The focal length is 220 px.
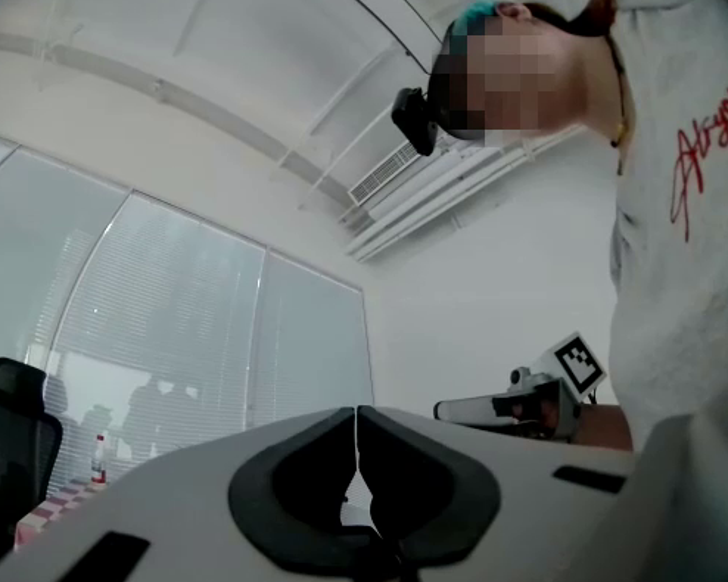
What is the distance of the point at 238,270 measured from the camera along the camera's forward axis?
4.680ft

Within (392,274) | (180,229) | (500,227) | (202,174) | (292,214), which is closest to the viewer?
(180,229)

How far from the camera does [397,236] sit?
7.500 feet

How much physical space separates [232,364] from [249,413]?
305 mm

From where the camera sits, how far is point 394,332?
7.045ft

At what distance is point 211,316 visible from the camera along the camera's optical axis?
1.17m

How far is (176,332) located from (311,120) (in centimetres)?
209.1

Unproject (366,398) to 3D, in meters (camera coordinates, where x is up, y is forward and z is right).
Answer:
(-0.925, 1.780, 0.022)

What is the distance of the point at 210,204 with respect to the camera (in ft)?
4.67

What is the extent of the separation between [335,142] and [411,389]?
97.21 inches

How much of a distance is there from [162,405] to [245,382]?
475 millimetres

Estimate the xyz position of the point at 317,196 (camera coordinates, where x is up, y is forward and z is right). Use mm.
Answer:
(1109, 2478, -535)

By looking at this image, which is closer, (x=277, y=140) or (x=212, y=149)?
(x=212, y=149)

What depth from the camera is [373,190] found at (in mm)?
1962

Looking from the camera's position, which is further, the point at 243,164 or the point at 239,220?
the point at 243,164

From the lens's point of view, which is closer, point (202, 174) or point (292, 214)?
point (202, 174)

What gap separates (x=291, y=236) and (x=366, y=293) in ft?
3.18

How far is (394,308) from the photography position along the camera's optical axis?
2259 millimetres

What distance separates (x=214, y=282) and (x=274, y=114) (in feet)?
5.42

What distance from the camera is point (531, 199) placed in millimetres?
1680

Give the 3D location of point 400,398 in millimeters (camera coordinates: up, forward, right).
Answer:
(-958, 1837, 327)

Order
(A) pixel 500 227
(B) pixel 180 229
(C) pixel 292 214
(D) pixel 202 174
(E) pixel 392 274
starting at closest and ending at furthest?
(B) pixel 180 229 < (D) pixel 202 174 < (A) pixel 500 227 < (C) pixel 292 214 < (E) pixel 392 274

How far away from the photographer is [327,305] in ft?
6.31
